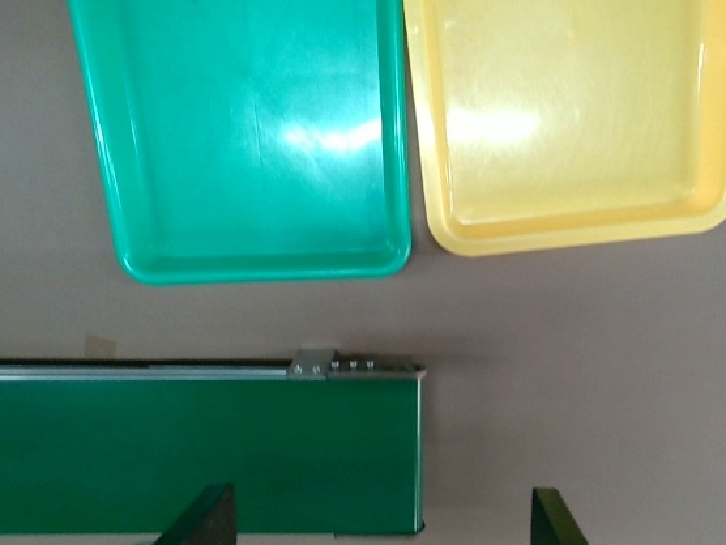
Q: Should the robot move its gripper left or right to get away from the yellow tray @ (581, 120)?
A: left
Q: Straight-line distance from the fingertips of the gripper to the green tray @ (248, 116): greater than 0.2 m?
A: yes
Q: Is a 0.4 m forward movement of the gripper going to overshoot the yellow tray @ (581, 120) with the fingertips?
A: yes
